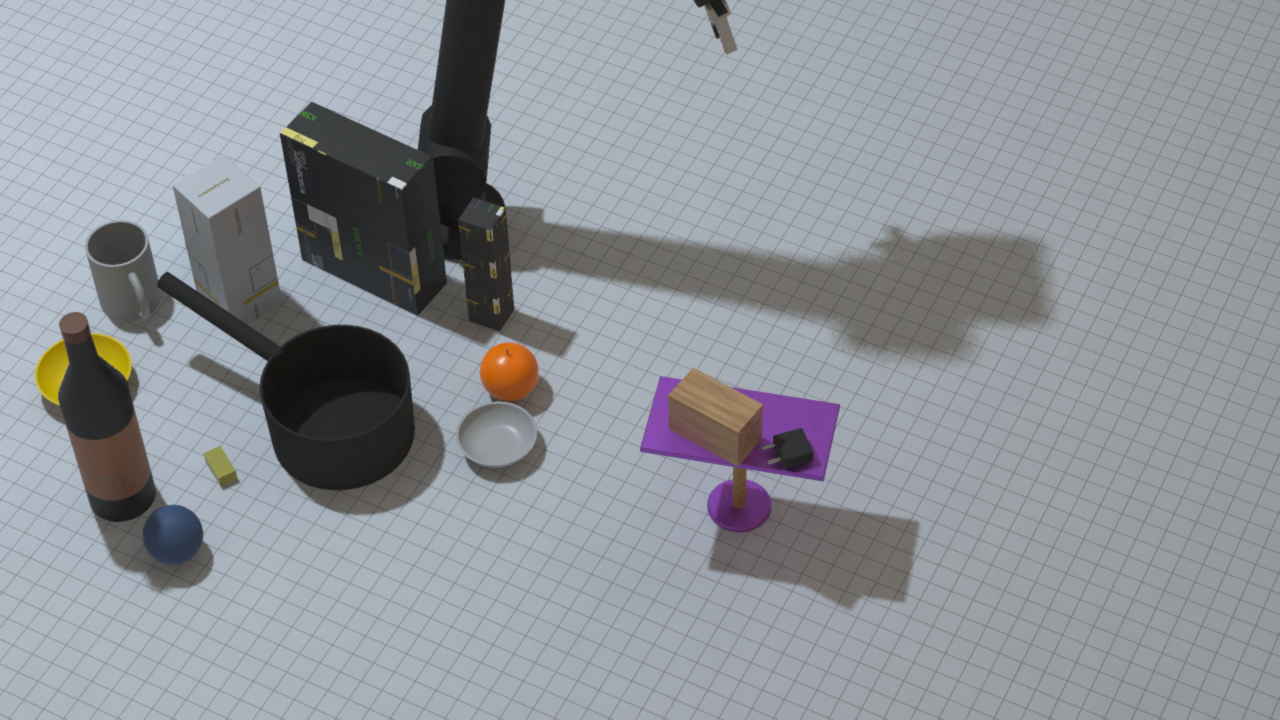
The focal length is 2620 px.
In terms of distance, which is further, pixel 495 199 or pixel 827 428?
pixel 495 199

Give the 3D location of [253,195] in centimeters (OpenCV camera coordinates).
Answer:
(-44.4, -18.9, 300.7)

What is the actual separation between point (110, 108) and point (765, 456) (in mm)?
1086

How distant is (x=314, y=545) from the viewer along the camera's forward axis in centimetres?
293.0

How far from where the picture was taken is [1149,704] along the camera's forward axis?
2776 millimetres

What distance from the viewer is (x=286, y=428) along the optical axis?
2.917 metres

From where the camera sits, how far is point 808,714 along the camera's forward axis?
9.109ft

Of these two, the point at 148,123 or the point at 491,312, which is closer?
the point at 491,312

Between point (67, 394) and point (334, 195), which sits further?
point (334, 195)

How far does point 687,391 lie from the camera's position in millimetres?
2795

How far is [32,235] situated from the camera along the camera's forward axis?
324.2cm

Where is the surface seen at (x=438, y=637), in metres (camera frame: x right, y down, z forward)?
(-0.219, 0.302, 2.848)

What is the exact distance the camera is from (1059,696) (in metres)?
2.785

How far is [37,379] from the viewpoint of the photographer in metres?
3.056

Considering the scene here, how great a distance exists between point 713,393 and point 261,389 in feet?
1.739

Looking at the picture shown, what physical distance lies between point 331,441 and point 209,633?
249 mm

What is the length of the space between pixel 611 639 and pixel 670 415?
0.253 metres

